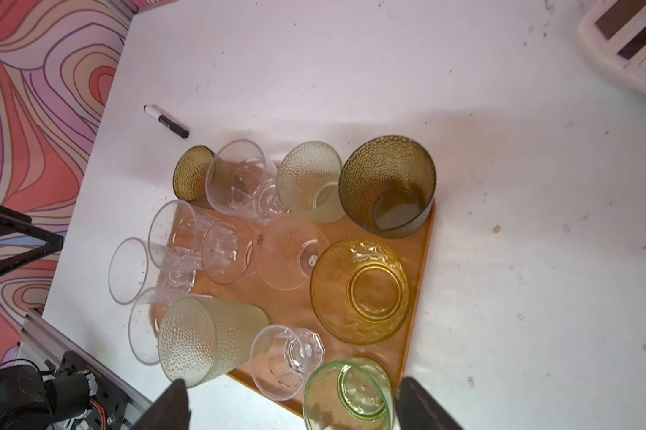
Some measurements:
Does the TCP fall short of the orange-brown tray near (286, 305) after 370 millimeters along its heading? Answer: No.
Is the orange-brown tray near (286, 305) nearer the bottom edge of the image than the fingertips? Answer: No.
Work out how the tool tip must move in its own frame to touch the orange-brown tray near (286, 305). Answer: 1 millimeter right, then 150 millimeters down, then 218 millimeters forward.
